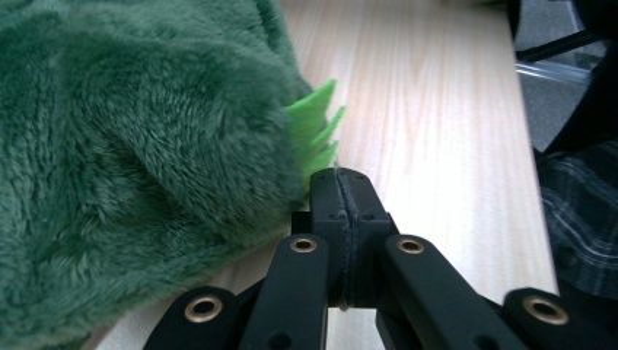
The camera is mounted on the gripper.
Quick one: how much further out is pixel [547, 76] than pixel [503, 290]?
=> 110.0 cm.
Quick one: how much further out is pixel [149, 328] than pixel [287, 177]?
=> 2.9 cm.
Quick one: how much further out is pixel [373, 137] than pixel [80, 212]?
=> 6.9 cm.
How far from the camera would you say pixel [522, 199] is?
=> 16.0 cm.
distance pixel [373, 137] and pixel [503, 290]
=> 9.3 cm.
